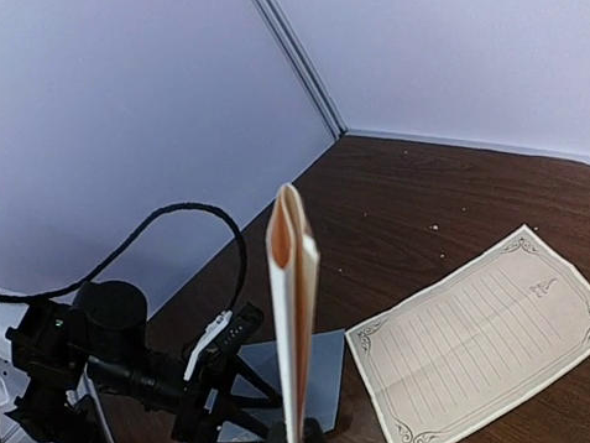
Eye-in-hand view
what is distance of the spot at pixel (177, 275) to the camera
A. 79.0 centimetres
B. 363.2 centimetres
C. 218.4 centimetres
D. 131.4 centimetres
A.
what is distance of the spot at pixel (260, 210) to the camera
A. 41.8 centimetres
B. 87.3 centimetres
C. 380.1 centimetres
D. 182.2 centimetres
B.
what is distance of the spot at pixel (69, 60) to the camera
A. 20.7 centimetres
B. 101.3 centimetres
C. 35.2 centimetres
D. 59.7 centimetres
D.
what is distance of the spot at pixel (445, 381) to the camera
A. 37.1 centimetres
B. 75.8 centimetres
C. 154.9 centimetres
A.
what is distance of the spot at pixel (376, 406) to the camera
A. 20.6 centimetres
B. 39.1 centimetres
B.
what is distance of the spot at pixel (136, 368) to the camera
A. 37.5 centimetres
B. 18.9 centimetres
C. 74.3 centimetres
A.
